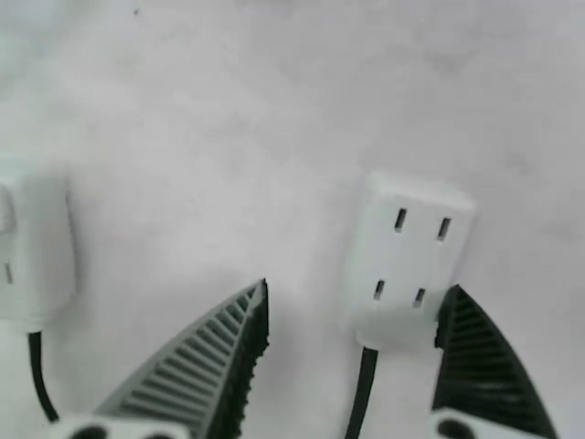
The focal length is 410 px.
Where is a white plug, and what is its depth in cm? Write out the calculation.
Position in the image: (413, 228)
Edge pixels: (382, 348), (425, 181)
Apparent size = √((425 - 382)² + (348 - 181)²) = 172 px
True size ≈ 5.9 cm
Distance from the camera = focal length × true size / apparent size = 410 × 5.9 / 172 = 14.1 cm
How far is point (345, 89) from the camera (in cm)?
13.0
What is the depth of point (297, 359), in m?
0.158
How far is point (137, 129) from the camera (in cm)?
14.0
